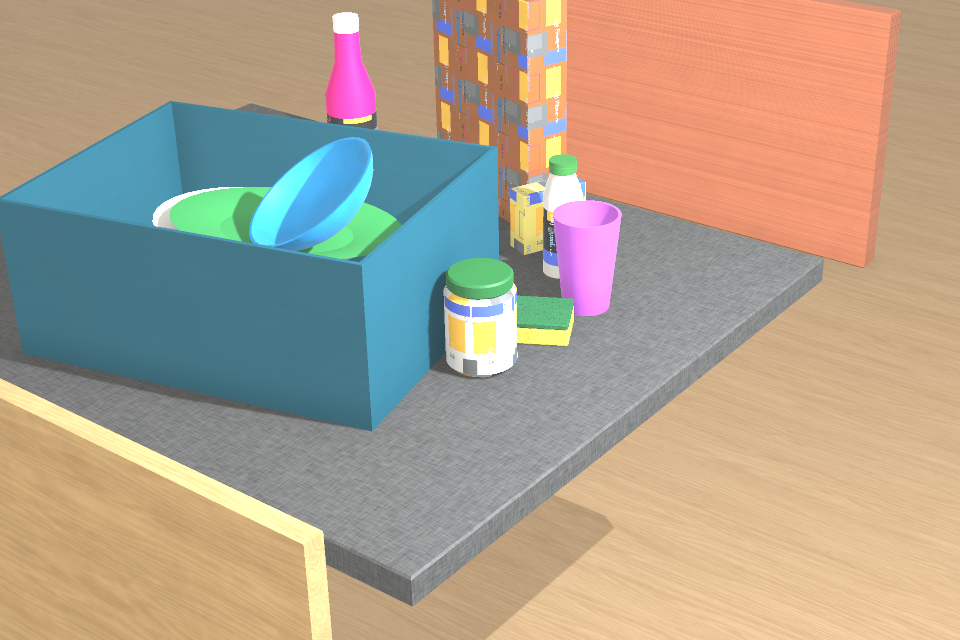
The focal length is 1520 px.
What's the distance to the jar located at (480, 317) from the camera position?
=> 1.45 metres
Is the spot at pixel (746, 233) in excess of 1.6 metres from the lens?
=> Yes
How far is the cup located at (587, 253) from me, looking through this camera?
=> 1.55 metres
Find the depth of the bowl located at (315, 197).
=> 1.53 metres
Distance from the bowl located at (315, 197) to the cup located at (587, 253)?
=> 0.28 metres
